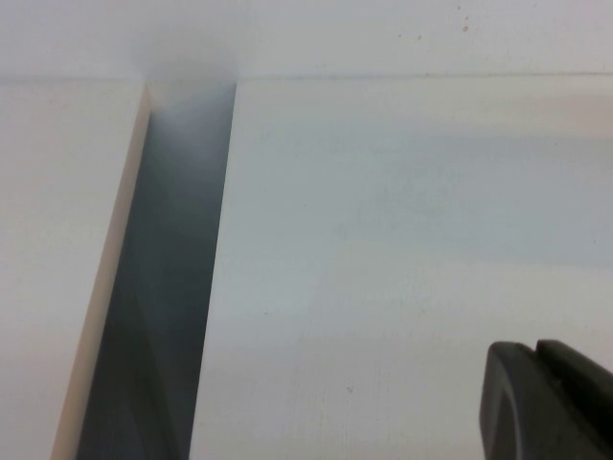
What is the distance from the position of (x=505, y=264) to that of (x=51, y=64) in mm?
458

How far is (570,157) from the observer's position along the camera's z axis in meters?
0.446

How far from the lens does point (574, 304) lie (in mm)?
325

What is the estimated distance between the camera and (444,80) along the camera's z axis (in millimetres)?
555

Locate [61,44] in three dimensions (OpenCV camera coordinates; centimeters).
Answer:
(-23.2, -17.7, 54.6)

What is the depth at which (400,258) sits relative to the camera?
0.356 meters

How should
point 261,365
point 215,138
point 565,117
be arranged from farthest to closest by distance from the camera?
point 215,138 > point 565,117 > point 261,365

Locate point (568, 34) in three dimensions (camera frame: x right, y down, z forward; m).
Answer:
(0.248, -0.188, 0.550)

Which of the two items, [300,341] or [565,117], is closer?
[300,341]

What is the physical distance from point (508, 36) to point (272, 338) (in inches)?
15.89

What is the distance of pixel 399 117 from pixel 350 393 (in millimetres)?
288

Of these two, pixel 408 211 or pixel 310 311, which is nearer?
pixel 310 311

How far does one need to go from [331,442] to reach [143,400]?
0.468 metres

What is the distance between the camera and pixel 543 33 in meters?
0.549

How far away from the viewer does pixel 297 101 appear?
0.523 m

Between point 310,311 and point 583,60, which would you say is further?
point 583,60

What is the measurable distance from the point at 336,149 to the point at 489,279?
17.2 cm

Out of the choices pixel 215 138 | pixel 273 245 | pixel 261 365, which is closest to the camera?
pixel 261 365

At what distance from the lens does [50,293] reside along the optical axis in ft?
1.093

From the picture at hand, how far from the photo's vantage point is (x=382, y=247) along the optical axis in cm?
36.4

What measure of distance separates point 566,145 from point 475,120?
75mm

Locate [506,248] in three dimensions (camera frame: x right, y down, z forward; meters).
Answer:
(0.125, 0.010, 0.363)

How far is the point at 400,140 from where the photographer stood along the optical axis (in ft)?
1.535
